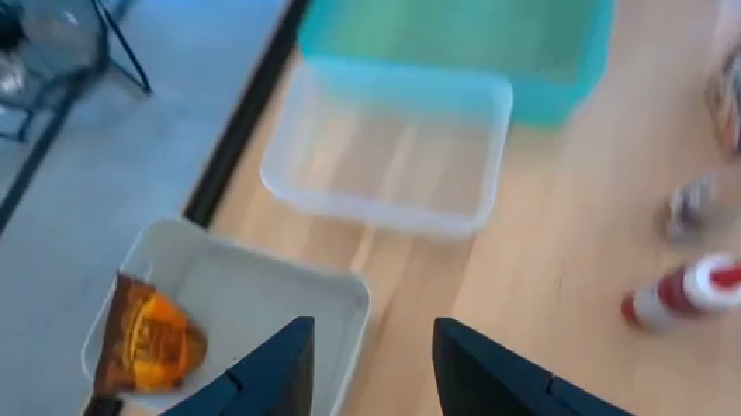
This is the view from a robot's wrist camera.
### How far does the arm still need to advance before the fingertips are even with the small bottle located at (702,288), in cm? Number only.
14.6

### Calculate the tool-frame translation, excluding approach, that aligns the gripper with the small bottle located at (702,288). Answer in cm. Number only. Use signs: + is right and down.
(20.7, 5.2)

